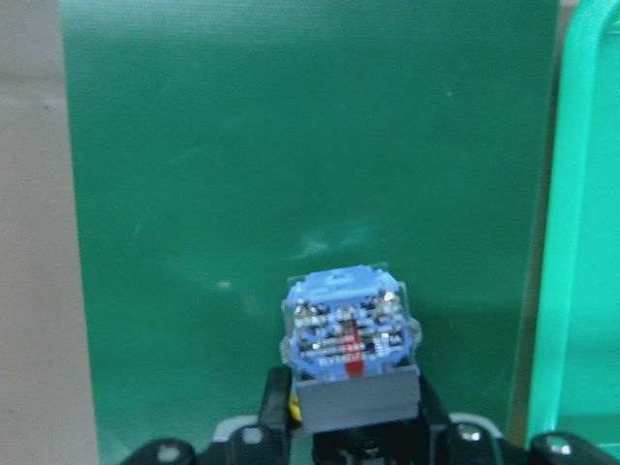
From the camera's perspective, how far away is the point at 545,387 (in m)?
0.208

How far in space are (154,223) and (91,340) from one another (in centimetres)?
4.6

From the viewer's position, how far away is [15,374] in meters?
0.226

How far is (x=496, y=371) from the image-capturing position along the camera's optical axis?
156mm

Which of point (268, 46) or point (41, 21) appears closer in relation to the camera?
point (268, 46)

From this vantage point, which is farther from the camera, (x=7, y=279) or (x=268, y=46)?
(x=7, y=279)

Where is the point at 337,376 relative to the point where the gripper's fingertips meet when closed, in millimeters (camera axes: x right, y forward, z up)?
(-5, -34, 19)

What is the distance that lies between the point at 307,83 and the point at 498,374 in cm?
11.8

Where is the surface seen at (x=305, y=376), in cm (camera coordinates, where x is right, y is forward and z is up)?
(-0.3, 12.7, -4.2)

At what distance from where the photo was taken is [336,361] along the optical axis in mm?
125

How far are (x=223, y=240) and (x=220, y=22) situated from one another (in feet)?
0.214

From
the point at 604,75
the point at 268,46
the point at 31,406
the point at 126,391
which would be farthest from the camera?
the point at 31,406

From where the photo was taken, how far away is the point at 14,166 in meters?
0.206

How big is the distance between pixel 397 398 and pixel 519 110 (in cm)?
9.4

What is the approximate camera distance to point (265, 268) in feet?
0.480

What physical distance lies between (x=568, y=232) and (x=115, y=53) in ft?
0.613

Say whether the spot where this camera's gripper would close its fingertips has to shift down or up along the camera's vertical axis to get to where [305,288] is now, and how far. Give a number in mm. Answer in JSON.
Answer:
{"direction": "up", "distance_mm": 42}

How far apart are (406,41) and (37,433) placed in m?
0.258

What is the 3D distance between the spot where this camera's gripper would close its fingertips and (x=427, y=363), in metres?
0.031

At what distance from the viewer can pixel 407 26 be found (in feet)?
0.430

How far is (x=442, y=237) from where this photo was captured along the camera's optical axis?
14.6 cm

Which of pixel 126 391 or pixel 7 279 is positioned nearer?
pixel 126 391

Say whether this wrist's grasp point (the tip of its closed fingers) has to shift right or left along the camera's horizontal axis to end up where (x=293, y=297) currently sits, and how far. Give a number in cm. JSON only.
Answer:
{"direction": "left", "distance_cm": 1.8}

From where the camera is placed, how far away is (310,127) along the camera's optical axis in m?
0.137

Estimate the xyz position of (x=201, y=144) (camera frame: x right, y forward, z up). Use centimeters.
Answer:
(-3.5, 13.7, 2.6)

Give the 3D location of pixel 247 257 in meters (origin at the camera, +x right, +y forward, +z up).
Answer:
(-0.022, 0.145, -0.009)

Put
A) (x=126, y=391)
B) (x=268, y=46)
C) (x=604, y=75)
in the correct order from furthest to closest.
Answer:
(x=604, y=75), (x=126, y=391), (x=268, y=46)
